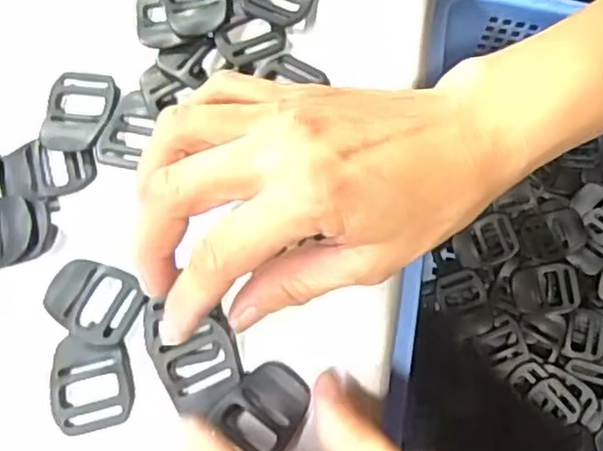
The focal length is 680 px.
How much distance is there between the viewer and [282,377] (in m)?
0.266

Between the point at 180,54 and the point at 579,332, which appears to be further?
the point at 579,332

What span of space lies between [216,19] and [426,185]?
0.459 feet

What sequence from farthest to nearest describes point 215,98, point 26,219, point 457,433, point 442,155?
point 457,433 > point 26,219 > point 215,98 > point 442,155

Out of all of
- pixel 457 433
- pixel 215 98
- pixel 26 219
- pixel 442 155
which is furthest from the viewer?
pixel 457 433

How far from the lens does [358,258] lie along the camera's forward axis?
0.233 m

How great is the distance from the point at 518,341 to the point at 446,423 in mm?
62

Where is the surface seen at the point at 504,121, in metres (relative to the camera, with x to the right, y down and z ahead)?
(0.072, -0.037, 0.230)

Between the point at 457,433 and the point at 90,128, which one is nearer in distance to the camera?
the point at 90,128

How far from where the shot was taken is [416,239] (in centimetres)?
23.0

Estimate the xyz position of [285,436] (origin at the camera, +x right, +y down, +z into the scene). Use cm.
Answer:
(-0.4, 7.7, 26.1)

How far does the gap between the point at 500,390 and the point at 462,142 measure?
0.677 feet

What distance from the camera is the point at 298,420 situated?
0.859ft

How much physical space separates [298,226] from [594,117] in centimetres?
11.7

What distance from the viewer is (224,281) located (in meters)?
0.227

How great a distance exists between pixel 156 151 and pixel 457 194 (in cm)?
10.3

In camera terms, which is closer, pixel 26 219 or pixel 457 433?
pixel 26 219

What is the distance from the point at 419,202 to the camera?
8.63 inches

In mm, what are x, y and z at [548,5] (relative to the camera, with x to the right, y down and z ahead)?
(131, -117, 341)

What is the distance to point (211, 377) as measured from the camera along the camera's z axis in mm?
270

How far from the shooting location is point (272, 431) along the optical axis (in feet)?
0.855

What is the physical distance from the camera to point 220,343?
27.2 centimetres

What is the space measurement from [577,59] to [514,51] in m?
0.025
